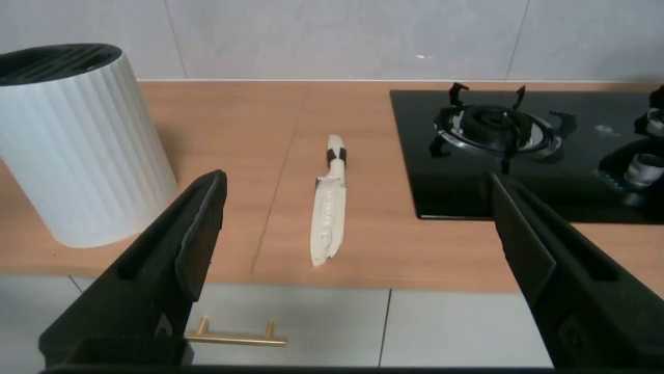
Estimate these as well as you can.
the white flat-bladed knife real width (centimeters): 3.7
sensor-to-white flat-bladed knife distance (centimeters): 39.6
